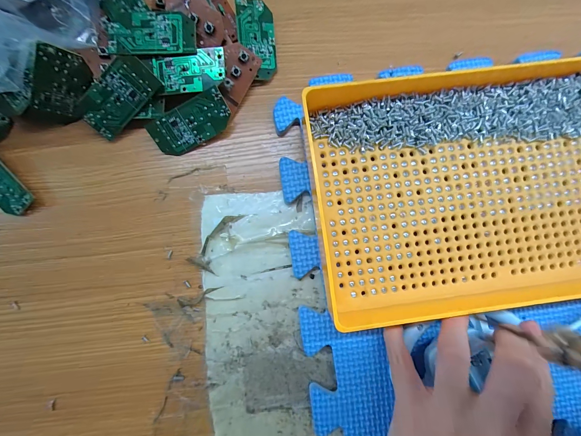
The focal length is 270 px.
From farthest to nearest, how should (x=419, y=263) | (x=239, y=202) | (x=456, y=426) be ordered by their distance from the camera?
(x=239, y=202), (x=419, y=263), (x=456, y=426)

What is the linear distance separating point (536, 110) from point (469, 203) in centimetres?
8.0

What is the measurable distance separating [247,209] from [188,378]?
13.1cm

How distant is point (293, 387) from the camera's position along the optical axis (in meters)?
0.20

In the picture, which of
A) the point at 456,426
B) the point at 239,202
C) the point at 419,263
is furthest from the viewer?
the point at 239,202

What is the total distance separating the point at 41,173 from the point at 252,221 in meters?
0.17

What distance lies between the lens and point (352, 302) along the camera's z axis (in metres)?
0.18

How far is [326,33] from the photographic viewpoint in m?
0.22

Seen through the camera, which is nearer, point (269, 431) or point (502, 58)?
point (269, 431)

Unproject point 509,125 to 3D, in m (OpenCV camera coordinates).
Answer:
(0.154, -0.065, 0.190)

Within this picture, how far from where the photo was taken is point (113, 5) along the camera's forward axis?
0.20 metres

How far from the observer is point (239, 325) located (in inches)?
7.83

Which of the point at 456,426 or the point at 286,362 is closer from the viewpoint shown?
the point at 456,426

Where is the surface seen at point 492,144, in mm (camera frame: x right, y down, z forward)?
(145, -53, 194)

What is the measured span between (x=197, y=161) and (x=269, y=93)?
0.08 m

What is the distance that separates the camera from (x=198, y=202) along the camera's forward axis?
0.676 feet

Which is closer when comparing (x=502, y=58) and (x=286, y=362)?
(x=286, y=362)

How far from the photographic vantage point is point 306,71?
8.54 inches

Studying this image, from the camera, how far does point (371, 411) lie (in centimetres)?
18.8

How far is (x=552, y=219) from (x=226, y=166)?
23.9cm

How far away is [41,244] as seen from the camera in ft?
0.66

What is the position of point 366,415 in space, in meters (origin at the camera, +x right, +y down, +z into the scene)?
(0.053, 0.137, 0.188)

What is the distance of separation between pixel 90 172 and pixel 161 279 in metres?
0.10
